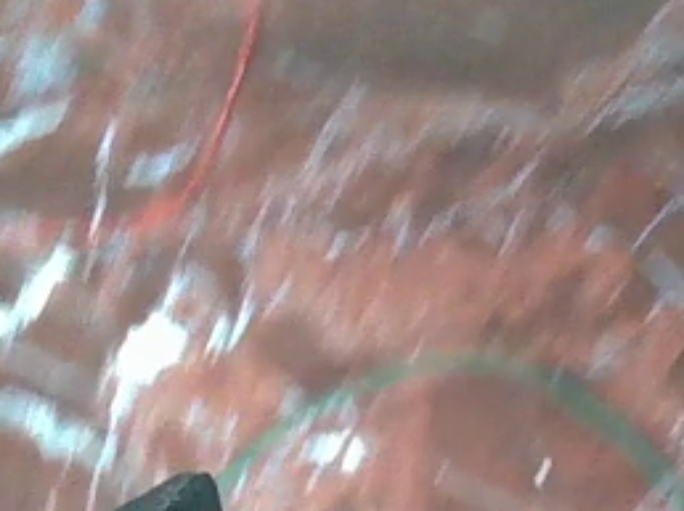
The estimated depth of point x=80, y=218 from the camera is 33.4 cm.
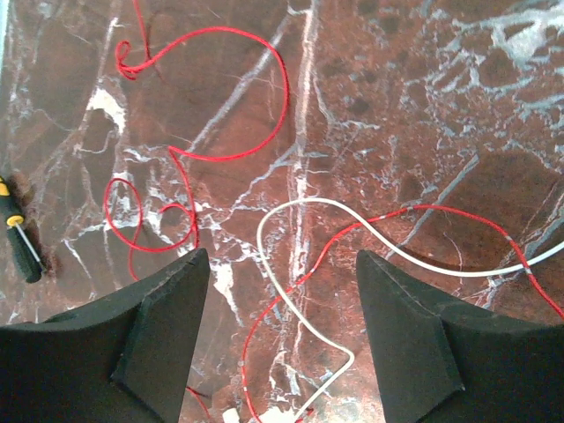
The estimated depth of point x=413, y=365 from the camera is 8.3 cm.
